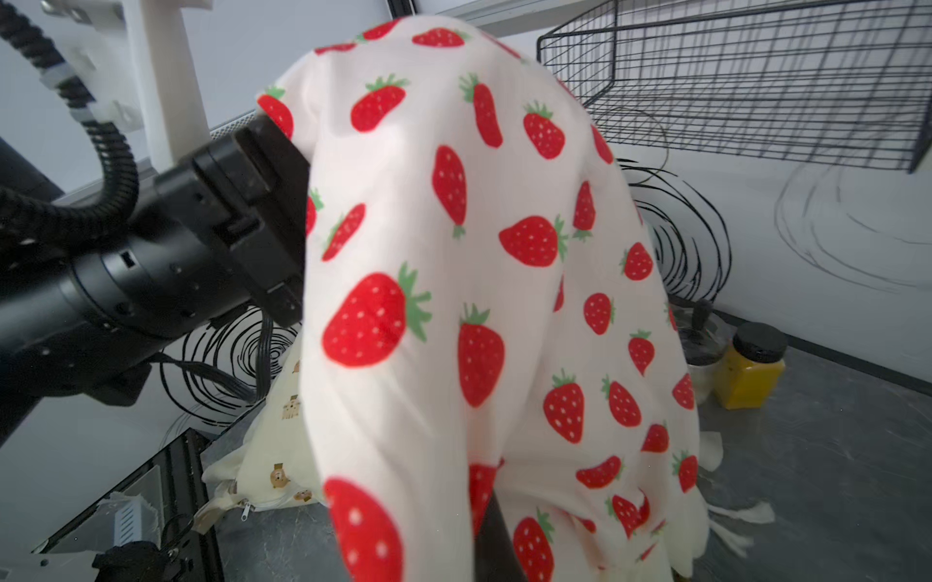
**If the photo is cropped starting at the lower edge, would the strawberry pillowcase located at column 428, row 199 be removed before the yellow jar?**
no

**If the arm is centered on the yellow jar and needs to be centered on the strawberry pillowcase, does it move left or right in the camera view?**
left

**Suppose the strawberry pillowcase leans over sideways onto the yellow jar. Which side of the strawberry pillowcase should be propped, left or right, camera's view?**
right

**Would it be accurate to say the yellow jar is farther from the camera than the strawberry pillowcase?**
yes

